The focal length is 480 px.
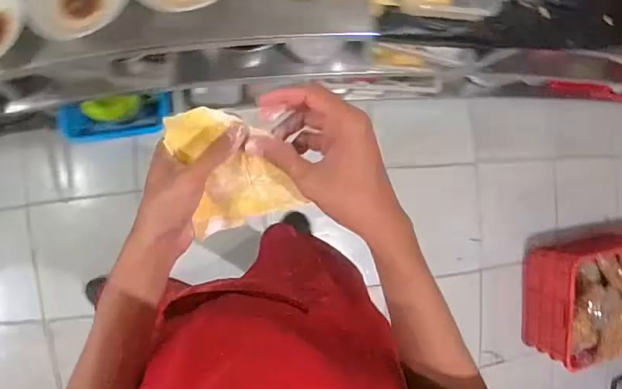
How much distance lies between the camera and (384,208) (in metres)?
0.389

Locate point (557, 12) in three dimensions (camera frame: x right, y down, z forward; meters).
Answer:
(0.513, -0.378, 0.843)

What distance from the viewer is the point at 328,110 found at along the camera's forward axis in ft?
1.256

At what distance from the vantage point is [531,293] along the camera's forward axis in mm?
1710

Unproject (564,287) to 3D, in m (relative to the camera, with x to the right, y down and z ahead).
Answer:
(0.923, 0.314, 1.531)

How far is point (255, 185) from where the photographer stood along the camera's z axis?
1.420ft

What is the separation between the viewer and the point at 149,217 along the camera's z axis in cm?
39.5

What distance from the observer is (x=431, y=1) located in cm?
73.2

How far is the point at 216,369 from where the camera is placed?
385 millimetres

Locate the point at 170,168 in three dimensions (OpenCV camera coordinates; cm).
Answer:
(-12.1, -2.4, 40.3)

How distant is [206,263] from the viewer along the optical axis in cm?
135.1

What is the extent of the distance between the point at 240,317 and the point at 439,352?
0.658 ft

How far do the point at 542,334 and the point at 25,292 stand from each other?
6.265ft

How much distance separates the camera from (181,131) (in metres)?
0.422
